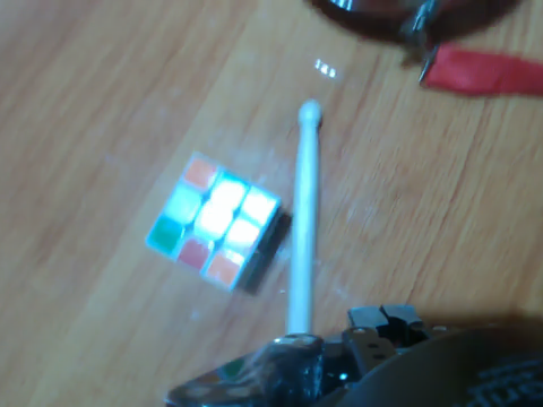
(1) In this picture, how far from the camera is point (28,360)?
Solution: approx. 13.1 inches
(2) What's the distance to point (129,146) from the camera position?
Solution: approx. 13.5 inches
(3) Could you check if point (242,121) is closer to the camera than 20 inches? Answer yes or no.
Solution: yes
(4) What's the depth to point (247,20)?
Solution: approx. 13.7 inches
